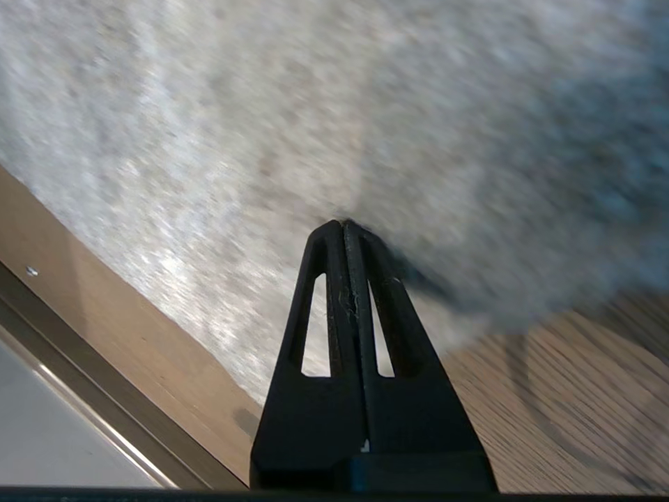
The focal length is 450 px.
### whats closer to the camera the surface at <68, 57> or the surface at <59, 351>
a. the surface at <59, 351>
b. the surface at <68, 57>
b

### Checking: how far is the surface at <62, 328> from my camera right now?
a. 0.939 m
b. 0.582 m
c. 1.514 m
b

### Give me the depth of the surface at <3, 467>.
a. 0.510 m
b. 0.759 m
a

### Please report the distance between the lens and the surface at <95, 210>.
a. 0.222 m
b. 0.429 m
a

### Can you measure the surface at <102, 192> to the surface at <529, 408>?
a. 0.197 m
b. 0.506 m
c. 0.123 m
d. 0.316 m
a

### Does the camera see the surface at <529, 408> from a shorter distance than the surface at <102, 192>?
a. Yes
b. No
a

